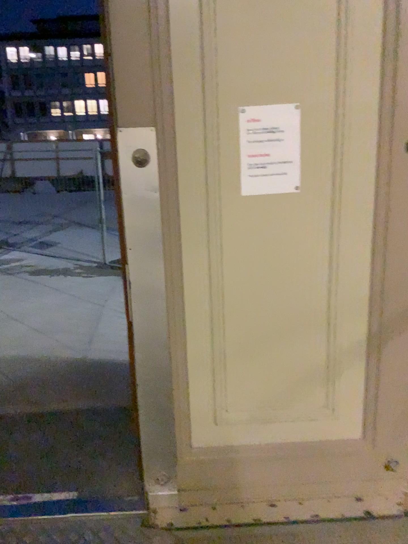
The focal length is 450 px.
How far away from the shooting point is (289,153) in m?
1.57

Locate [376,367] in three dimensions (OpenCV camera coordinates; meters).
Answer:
(0.67, 0.40, 1.76)

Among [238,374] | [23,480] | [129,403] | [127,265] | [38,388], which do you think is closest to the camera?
[127,265]

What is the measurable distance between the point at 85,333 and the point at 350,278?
3.04 metres

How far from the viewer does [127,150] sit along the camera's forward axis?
1545 mm

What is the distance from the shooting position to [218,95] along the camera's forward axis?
1515 millimetres

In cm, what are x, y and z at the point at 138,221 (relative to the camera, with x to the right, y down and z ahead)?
(-23, -16, 160)

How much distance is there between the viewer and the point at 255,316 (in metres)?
1.71

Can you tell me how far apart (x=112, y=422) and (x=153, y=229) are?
147 cm

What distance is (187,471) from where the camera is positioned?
184 cm

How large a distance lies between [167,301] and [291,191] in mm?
599

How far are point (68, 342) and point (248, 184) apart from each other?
2.90m

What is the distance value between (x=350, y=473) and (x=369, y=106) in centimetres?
144

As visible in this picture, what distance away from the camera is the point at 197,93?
151 centimetres

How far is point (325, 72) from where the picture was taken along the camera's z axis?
1.51 m

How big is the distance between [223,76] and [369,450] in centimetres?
155

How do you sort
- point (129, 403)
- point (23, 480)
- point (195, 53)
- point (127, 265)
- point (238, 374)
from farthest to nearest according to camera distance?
1. point (129, 403)
2. point (23, 480)
3. point (238, 374)
4. point (127, 265)
5. point (195, 53)

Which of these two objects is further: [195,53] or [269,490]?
[269,490]

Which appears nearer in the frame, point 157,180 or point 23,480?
point 157,180

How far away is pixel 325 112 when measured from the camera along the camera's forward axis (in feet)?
5.05

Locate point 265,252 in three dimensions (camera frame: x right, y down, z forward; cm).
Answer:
(23, -5, 165)

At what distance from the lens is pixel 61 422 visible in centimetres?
262

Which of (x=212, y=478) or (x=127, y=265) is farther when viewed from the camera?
(x=212, y=478)
